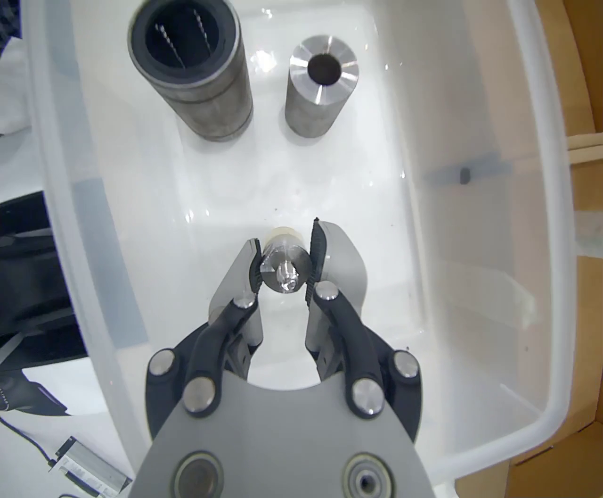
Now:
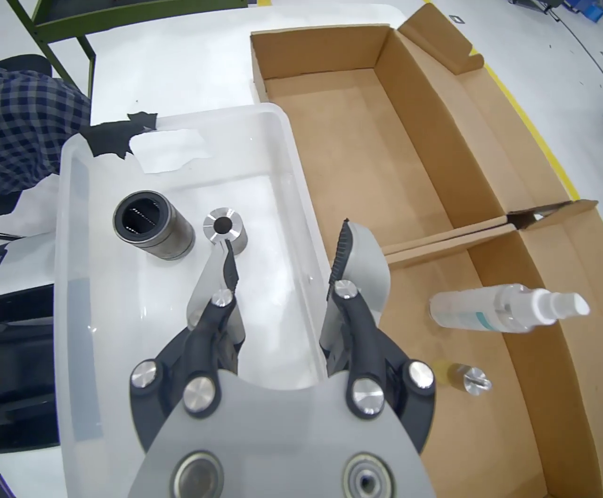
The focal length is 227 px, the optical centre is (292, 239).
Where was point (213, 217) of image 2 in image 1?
[308, 50]
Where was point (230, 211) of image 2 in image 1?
[335, 43]
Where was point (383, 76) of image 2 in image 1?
out of view
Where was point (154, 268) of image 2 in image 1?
[195, 153]
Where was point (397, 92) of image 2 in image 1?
out of view
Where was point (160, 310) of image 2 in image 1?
[212, 215]
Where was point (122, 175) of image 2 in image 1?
out of view
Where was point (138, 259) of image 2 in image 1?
[168, 138]
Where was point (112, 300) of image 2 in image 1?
[140, 199]
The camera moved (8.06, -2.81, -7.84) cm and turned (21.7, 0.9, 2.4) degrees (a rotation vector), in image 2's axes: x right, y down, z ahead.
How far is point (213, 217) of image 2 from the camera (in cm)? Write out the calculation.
Same point in image 1: (308, 50)
Lens distortion: too large to triangulate
Estimated depth: about 22.4 cm
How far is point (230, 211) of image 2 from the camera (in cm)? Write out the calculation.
Same point in image 1: (335, 43)
Lens distortion: too large to triangulate
Estimated depth: about 22.6 cm
